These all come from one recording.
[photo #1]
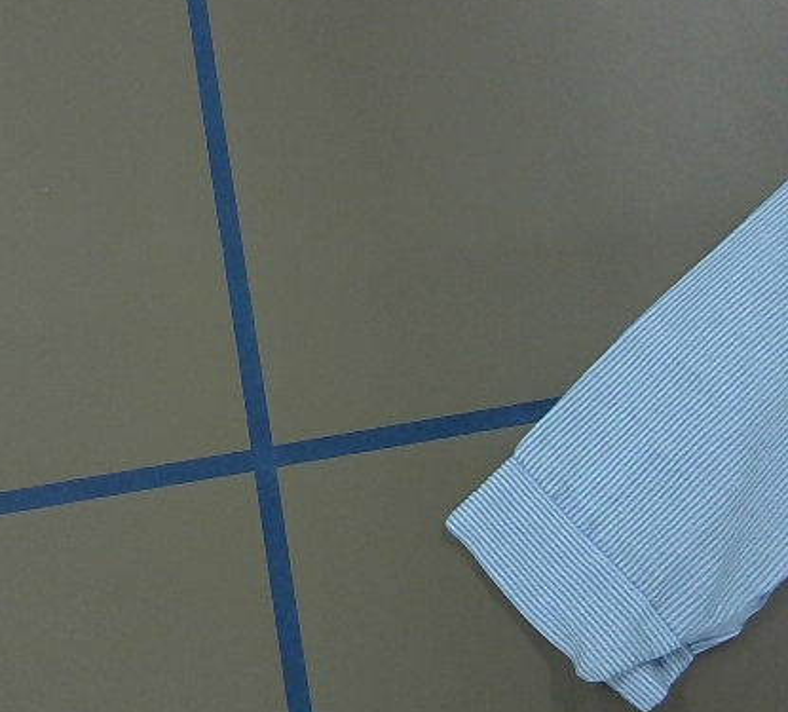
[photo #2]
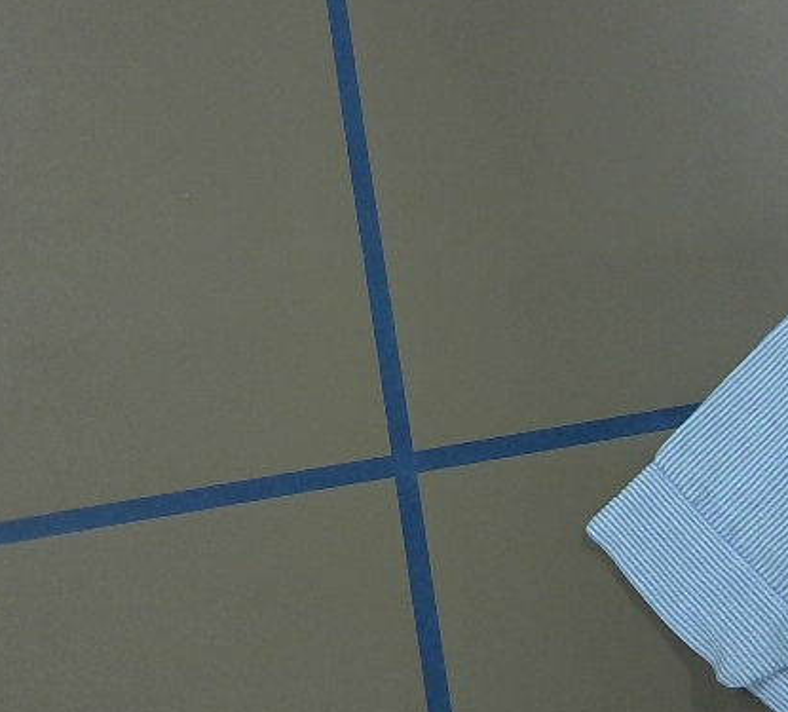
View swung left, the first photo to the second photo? Yes.
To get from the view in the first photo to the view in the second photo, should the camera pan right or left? Left.
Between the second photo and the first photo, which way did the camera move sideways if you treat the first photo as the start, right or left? Left.
